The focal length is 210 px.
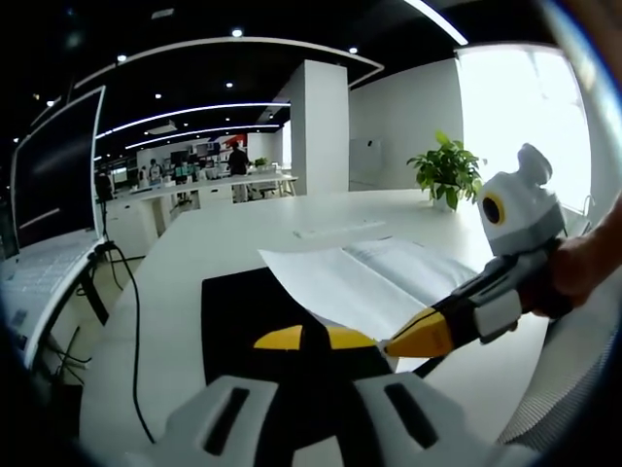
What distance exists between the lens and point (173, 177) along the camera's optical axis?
4.63m

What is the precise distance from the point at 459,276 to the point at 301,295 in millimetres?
289

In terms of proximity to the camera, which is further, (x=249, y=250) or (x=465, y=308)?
(x=249, y=250)

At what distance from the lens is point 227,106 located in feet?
13.31

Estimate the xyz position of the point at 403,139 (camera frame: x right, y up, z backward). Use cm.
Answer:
(138.4, 143.2, -268.7)

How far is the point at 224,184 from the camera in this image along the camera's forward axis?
7.067ft

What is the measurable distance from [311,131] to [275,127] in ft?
13.06

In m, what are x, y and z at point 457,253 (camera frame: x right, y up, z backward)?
(0.358, -0.050, -0.417)

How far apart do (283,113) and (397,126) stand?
4.13 meters

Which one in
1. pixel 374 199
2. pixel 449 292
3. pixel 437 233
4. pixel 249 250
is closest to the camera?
pixel 449 292

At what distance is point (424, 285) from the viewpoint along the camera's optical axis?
29.6 cm

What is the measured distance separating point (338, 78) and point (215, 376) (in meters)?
3.51

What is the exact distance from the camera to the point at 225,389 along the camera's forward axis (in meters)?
0.05

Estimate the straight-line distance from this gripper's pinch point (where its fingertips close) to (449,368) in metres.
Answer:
0.18

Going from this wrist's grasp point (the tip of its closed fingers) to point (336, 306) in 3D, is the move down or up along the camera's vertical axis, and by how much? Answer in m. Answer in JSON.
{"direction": "down", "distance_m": 0.046}

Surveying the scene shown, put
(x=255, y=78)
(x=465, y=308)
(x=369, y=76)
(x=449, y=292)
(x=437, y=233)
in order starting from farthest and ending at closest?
(x=255, y=78) > (x=369, y=76) > (x=437, y=233) > (x=449, y=292) > (x=465, y=308)

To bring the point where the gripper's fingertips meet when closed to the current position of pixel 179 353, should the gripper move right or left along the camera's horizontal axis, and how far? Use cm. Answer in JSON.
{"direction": "left", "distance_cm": 17.1}

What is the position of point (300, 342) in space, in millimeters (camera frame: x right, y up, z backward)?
(-6, -52, -87)

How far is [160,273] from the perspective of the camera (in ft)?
1.16

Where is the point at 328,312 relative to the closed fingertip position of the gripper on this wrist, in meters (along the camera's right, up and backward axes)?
(0.018, -0.050, -0.149)

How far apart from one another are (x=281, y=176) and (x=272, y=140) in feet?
12.93

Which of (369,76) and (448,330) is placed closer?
(448,330)

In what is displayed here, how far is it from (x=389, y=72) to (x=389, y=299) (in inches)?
151.80

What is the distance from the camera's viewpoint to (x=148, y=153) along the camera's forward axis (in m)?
4.45

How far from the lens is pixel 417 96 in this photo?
2.26m

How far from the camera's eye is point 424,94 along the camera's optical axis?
2.15 m
